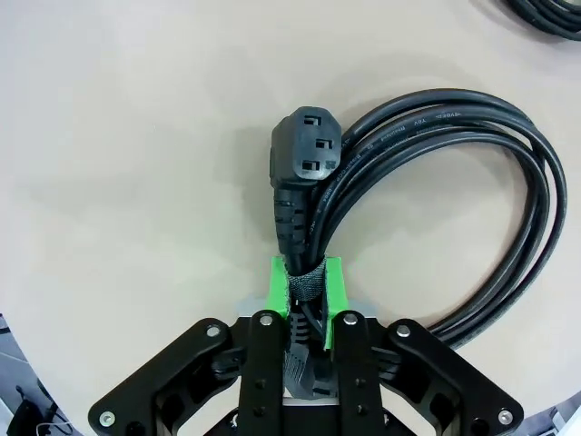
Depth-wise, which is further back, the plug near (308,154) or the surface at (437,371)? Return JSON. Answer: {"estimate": "plug near (308,154)"}
